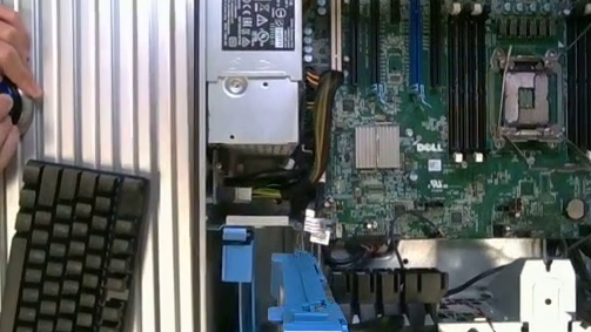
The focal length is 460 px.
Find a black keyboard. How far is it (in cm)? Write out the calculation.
Pixel: (65, 297)
Opposite edges: (2, 309), (123, 330)
Apparent size = sqrt((123 - 2)^2 + (330 - 309)^2) = 123 px
Physical size ≈ 12.2 cm
Depth = focal length * physical size / apparent size = 460 * 12.2 / 123 = 45.6 cm
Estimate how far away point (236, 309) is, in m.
0.377
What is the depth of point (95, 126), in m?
0.485
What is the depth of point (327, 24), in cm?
46.5
